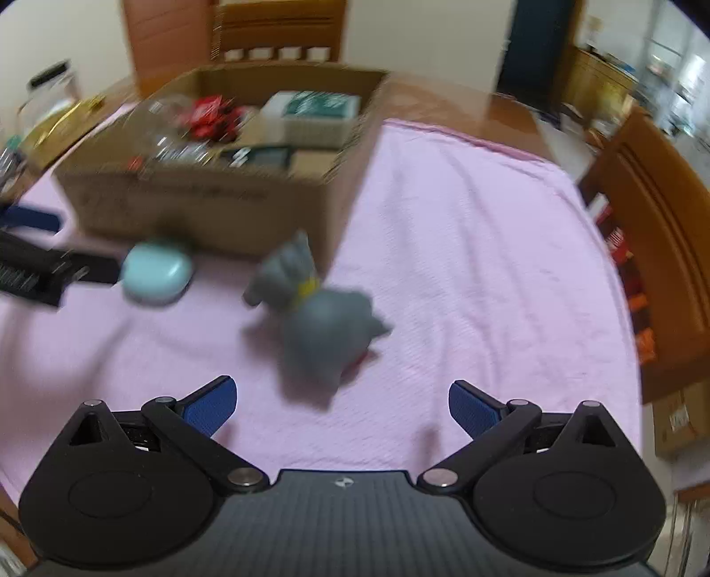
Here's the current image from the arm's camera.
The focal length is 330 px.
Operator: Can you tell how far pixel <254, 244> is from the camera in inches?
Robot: 8.1 inches
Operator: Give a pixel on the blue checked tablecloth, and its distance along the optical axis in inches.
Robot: No blue checked tablecloth in view, so I can't say.
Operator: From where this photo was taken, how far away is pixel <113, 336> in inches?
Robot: 7.4 inches
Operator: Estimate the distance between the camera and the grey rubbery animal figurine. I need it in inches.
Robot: 6.0 inches
